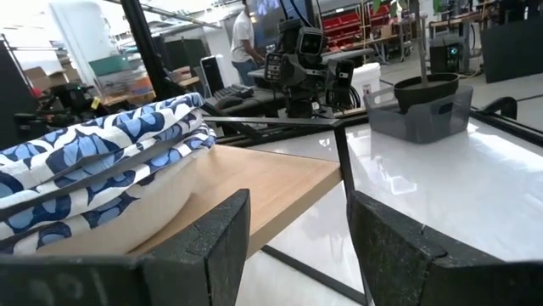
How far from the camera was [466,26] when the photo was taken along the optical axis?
113.27 inches

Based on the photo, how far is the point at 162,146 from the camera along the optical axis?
0.15 metres

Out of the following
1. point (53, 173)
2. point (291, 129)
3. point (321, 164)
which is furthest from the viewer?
point (291, 129)

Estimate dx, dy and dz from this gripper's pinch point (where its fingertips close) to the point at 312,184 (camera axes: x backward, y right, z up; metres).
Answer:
(-0.085, 0.017, -0.002)

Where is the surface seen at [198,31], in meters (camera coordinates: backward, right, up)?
(-3.491, -0.969, 1.587)

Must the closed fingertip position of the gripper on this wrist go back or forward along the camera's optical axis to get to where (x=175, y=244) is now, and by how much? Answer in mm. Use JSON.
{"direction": "back", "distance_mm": 46}

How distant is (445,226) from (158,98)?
0.72 m

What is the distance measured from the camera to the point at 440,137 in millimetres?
545

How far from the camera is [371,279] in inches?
3.30

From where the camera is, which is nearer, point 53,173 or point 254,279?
point 53,173

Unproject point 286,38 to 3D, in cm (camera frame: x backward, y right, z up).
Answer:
(-60.9, 2.8, 25.9)

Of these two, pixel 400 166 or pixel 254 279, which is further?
pixel 400 166

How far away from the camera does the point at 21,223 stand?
0.346 feet

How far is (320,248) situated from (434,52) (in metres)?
3.31

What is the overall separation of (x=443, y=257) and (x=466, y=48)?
3.60 metres

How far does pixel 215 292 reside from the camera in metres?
0.06

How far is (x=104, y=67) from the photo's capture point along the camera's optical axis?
2334 mm

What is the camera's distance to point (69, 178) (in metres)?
0.11

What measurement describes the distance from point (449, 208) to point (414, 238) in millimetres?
353

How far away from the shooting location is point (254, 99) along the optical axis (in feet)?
4.34

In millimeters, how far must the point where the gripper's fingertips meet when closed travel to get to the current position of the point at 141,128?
84

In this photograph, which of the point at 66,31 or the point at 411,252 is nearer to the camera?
the point at 411,252

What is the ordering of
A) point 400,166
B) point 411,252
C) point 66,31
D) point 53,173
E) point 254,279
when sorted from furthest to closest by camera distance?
point 66,31 > point 400,166 > point 254,279 > point 53,173 > point 411,252

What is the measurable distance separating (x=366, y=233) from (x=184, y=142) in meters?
0.11

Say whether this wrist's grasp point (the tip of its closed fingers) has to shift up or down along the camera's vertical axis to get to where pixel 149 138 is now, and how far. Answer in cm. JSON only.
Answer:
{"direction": "up", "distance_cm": 2.6}

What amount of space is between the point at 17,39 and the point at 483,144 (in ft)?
13.93

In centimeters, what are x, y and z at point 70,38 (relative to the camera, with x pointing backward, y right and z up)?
(-297.0, -222.9, 127.5)
